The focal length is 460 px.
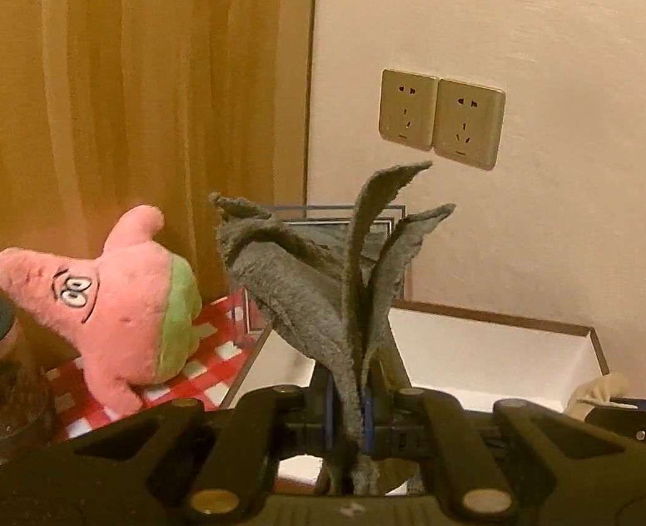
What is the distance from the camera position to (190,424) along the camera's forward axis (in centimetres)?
8.5

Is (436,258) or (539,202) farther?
(436,258)

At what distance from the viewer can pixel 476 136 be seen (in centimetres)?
47.6

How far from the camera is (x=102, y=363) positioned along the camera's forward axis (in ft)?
1.463

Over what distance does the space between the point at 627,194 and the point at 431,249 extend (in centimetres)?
26.5

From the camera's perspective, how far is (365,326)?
11.1cm

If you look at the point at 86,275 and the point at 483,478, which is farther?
the point at 86,275

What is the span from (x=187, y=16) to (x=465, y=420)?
0.537 meters

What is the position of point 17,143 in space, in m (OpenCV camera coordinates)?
(-0.323, -0.123, 0.399)

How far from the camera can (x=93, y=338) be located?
1.443 feet

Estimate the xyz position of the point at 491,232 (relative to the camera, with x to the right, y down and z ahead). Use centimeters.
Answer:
(19.3, -3.5, 50.6)

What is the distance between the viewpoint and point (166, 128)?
521 millimetres

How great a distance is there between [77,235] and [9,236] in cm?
8.5

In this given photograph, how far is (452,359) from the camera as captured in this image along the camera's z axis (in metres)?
0.500

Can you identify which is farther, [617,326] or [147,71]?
[147,71]

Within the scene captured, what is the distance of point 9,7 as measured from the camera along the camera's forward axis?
33.0cm

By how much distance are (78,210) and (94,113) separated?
112 millimetres

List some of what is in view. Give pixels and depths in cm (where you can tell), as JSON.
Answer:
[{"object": "pink star plush", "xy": [117, 308], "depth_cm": 44.3}, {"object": "grey folded cloth", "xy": [328, 283]}, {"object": "box", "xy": [490, 351], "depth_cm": 48.1}, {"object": "red checked tablecloth", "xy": [73, 401], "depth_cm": 47.7}]
